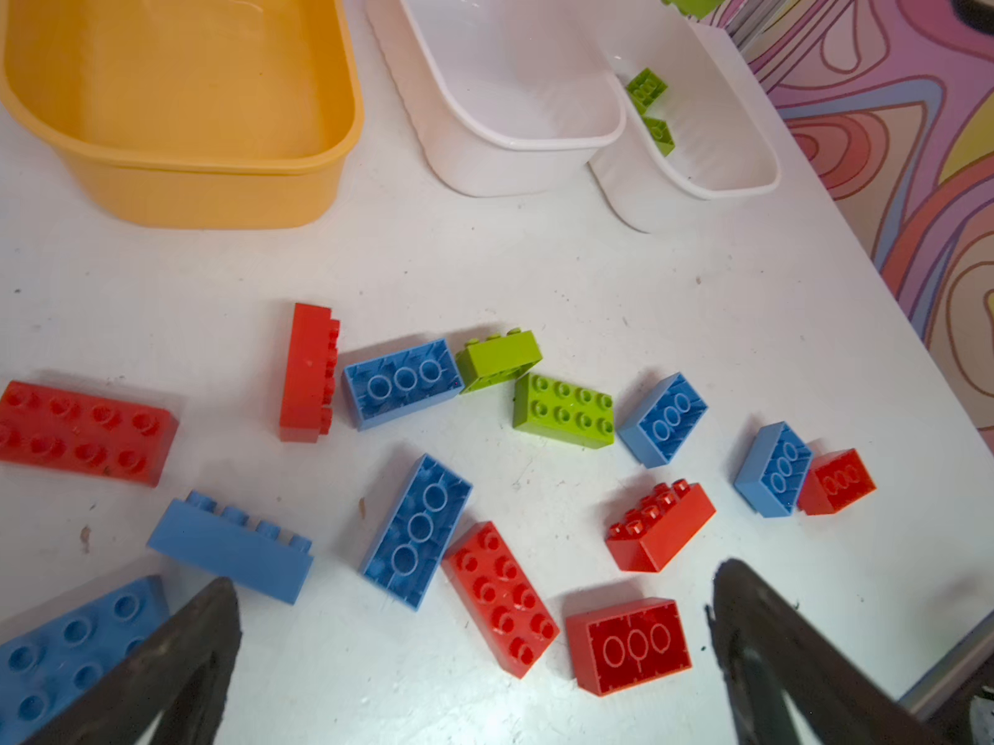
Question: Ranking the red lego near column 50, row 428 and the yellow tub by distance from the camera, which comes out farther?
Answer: yellow tub

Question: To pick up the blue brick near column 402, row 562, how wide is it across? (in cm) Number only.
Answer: 3.4

